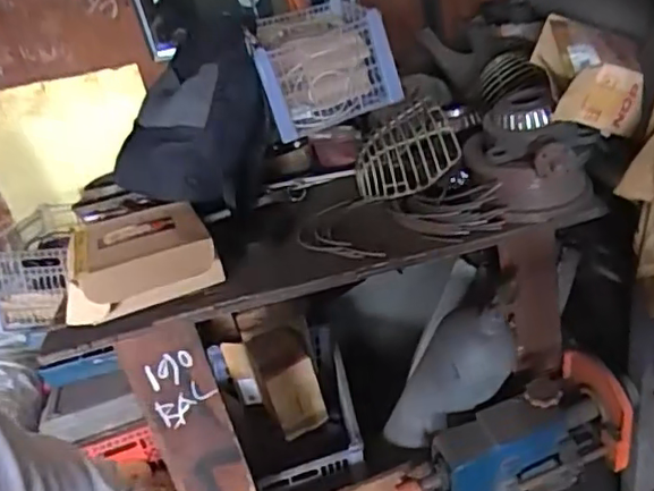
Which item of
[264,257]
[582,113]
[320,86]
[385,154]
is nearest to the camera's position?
[582,113]

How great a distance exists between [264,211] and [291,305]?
1.177 ft

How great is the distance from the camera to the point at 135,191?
1385 mm

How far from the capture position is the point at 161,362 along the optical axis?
1.087 m

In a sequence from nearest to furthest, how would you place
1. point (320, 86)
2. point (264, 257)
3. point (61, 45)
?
point (264, 257) < point (320, 86) < point (61, 45)

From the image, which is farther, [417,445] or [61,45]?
[61,45]

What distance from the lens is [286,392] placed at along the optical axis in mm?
1497

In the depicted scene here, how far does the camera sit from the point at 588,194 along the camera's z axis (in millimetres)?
1056

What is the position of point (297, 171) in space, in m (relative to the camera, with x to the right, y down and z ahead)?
(-0.061, -0.163, 1.448)

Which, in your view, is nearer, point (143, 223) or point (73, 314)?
point (73, 314)

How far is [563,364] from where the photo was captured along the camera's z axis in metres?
1.263

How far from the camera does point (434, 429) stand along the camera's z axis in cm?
128.2

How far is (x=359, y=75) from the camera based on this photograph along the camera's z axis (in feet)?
4.585

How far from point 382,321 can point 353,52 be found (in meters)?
0.816

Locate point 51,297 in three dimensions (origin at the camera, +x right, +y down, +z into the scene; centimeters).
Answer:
(-59.7, 11.2, 153.5)

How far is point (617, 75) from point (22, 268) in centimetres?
126.0

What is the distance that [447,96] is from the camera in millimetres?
1464

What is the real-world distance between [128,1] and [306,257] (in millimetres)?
1039

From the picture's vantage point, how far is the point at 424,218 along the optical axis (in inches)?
42.99

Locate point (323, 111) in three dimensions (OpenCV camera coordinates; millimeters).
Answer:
(-5, -294, 1428)

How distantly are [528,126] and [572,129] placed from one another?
2.95 inches

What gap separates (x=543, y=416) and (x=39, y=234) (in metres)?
1.346

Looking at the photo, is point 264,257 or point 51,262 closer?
point 264,257
